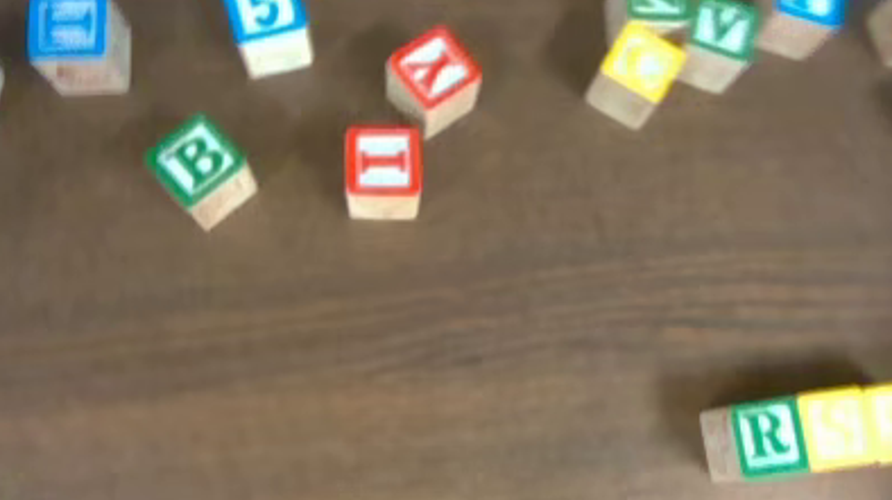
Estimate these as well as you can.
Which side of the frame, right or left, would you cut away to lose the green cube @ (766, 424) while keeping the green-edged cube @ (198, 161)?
right
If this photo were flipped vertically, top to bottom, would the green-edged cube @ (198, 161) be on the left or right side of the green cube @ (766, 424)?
left
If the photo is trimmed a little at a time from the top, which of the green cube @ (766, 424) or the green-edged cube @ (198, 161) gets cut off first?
the green-edged cube
